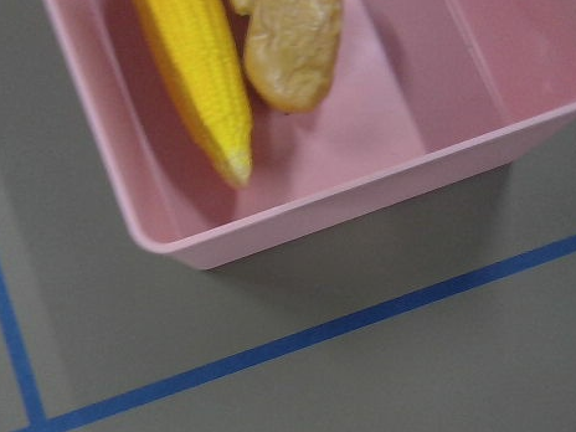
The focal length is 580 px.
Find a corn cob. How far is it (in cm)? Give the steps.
Position in the image: (183, 10)
Opposite edges: (166, 87), (239, 62)
Apparent size = √((239 − 166)² + (87 − 62)²) = 77 px
Actual size ≈ 4.5 cm
Distance = focal length × actual size / apparent size = 580 × 4.5 / 77 = 33.9 cm
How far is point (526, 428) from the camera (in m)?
0.344
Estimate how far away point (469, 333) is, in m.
0.352
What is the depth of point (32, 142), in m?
0.364
